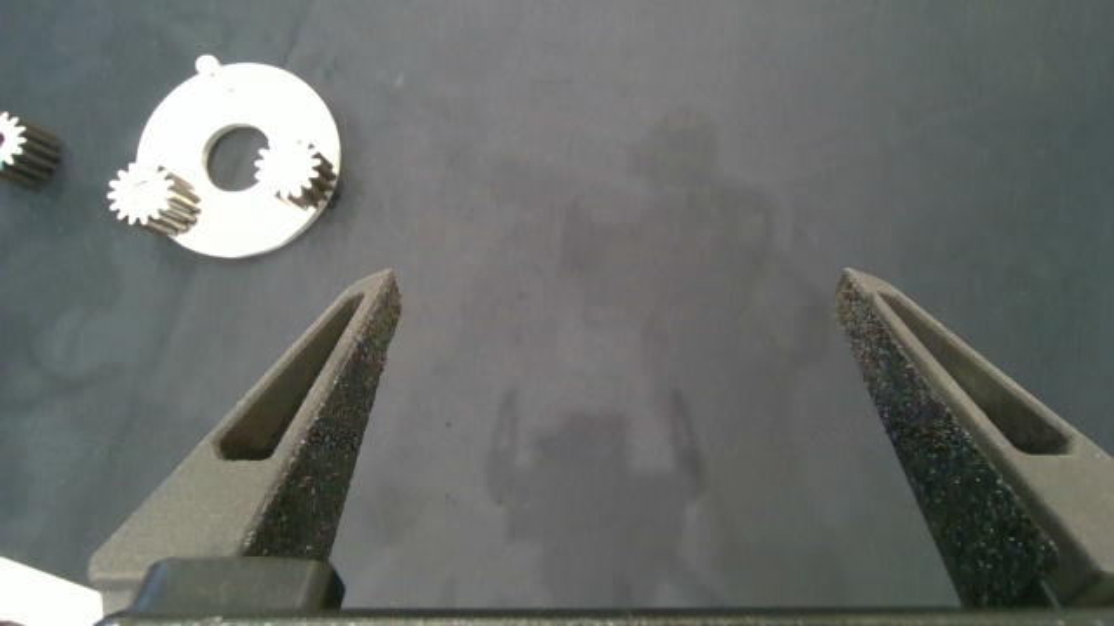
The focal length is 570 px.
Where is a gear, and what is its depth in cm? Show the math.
Position in the image: (152, 197)
Opposite edges: (144, 227), (164, 169)
Span in pixels = √((164 − 144)² + (227 − 169)²) = 61 px
Physical span ≈ 3.9 cm
Depth = focal length × physical span / span in pixels = 570 × 3.9 / 61 = 36.4 cm
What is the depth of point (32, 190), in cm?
39.8
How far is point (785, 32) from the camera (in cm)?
39.9
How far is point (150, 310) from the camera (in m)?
0.381
